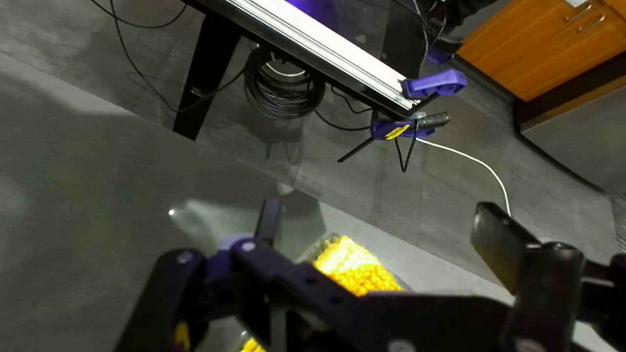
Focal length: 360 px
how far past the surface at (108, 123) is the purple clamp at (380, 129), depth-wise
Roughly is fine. around 33 cm
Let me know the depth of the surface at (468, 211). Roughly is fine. around 175 cm
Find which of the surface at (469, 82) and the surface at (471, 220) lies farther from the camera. the surface at (469, 82)
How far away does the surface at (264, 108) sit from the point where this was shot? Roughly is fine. around 67 cm
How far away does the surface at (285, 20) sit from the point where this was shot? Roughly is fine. around 42 cm
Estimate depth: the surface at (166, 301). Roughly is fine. around 9 cm
